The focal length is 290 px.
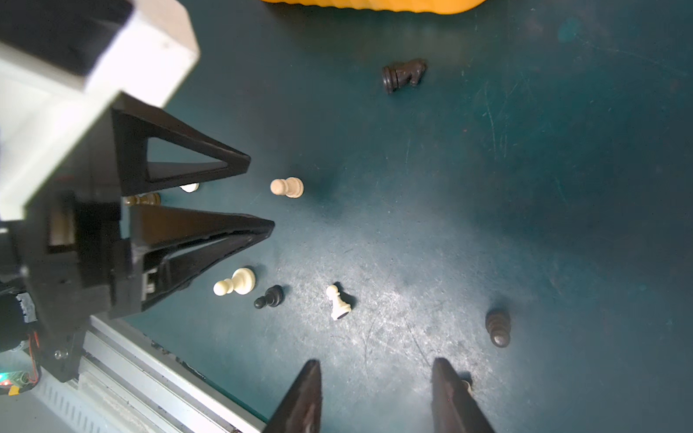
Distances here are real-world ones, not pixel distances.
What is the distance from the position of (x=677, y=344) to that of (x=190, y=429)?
0.40m

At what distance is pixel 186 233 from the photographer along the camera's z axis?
6.16 inches

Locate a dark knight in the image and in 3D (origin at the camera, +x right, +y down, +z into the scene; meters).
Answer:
(402, 75), at (0.042, -0.096, 0.211)

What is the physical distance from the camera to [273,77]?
26.5 centimetres

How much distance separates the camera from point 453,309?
8.21 inches

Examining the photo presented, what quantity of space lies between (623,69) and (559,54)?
3.7 centimetres

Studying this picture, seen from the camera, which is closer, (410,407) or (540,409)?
(540,409)

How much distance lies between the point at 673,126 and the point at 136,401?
506 millimetres

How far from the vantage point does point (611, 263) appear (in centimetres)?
17.2

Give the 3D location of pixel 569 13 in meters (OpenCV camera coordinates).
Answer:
(0.145, -0.122, 0.179)

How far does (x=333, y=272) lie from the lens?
0.802 feet

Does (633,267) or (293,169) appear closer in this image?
(633,267)

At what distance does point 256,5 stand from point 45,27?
0.23 m

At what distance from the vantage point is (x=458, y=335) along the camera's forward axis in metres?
0.21

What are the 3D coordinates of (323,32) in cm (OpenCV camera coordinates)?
(-1.9, -14.4, 24.6)

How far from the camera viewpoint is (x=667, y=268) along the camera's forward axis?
0.16 meters

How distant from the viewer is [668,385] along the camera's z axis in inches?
6.39
